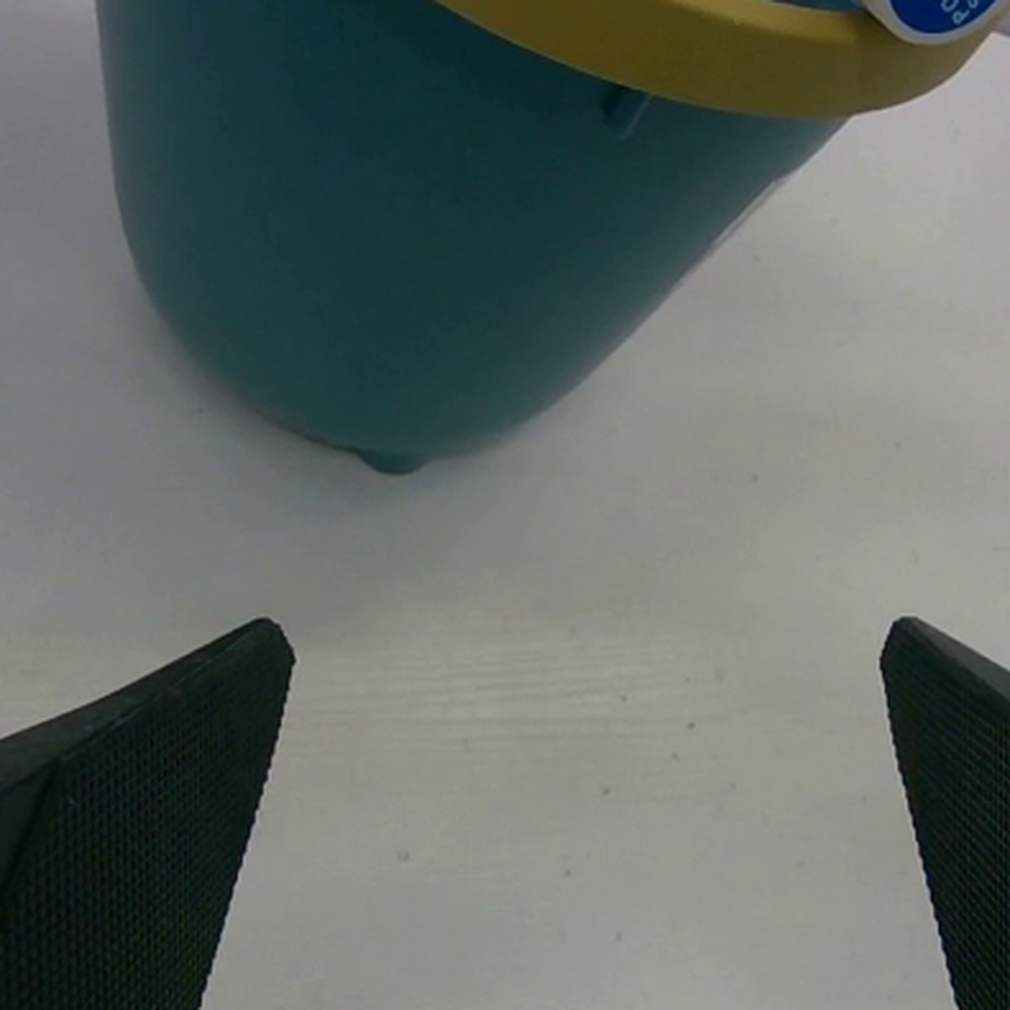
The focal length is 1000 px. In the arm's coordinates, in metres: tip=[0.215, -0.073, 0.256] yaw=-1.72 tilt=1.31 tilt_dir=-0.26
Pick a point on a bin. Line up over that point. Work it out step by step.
Bin: at (433, 141)
Spot straight below the gripper: (308, 867)
Gap right in the picture ≈ -0.026 m (as if seen from straight overhead; perspective puts the point's pixel right of the landing spot)
Gap up in the picture ≈ 0.124 m
Picture right, in the arm's axes = (cos(yaw), sin(yaw)) = (cos(-1.72), sin(-1.72)) = (-0.149, -0.989)
Picture up, in the arm's axes = (-sin(yaw), cos(yaw)) = (0.989, -0.149)
Move = gap right * picture right + gap up * picture up = -0.026 * (-0.149, -0.989) + 0.124 * (0.989, -0.149) = (0.127, 0.007) m
Goal = tip + move = (0.215, -0.073) + (0.127, 0.007) = (0.342, -0.066) m
Length of the move = sqrt(0.127^2 + 0.007^2) = 0.127 m
Lined up already (within 0.02 m)? 0.127 >= 0.02, so no
